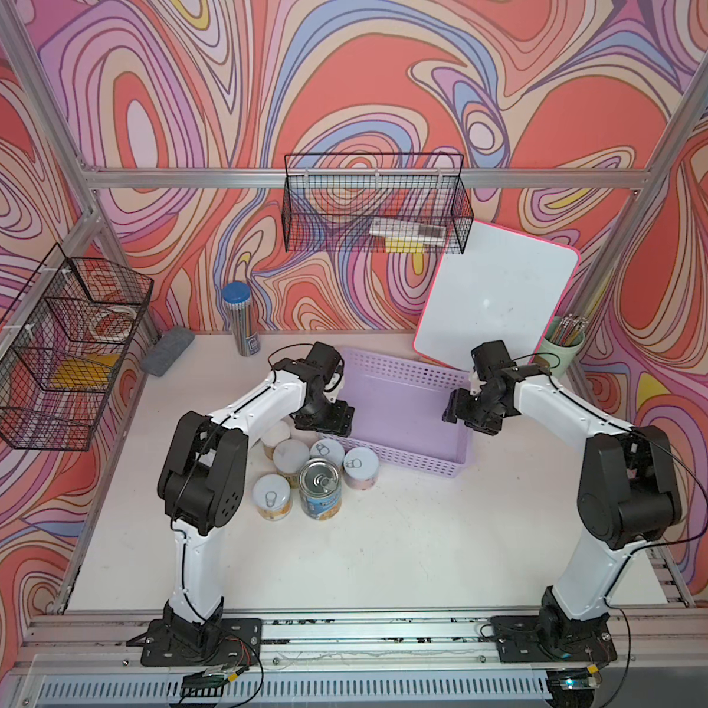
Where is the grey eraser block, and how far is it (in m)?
(164, 353), 1.150 m
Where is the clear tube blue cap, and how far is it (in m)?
(236, 293), 1.167 m
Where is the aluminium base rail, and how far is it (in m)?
(302, 662), 0.734 m
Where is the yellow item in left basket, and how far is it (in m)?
(82, 370), 0.726 m
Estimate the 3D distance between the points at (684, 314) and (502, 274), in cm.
34.4
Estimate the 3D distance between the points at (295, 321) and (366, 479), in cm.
54.0
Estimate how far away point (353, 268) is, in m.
1.115
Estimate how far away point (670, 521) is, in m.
0.509
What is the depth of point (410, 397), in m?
1.091
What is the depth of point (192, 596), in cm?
61.2
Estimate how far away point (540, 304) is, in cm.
92.4
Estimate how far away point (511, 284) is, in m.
0.916
